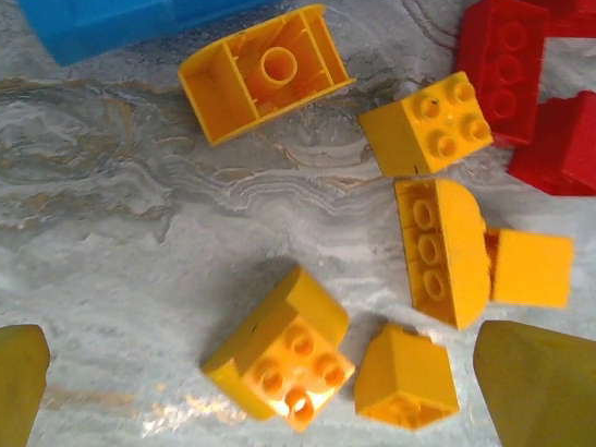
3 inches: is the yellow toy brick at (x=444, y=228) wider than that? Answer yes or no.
no
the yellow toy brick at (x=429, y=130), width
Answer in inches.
1.2 inches
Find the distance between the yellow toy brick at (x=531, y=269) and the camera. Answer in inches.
7.2 inches
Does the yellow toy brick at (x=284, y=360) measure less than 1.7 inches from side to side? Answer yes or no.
no
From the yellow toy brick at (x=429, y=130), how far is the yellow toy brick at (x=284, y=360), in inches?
4.1 inches
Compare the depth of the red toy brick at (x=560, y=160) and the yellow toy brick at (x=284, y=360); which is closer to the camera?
the yellow toy brick
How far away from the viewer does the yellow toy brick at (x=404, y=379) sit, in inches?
6.9 inches
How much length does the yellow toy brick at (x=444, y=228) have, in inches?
2.5 inches
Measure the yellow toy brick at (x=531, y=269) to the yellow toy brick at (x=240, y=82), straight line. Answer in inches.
5.9 inches
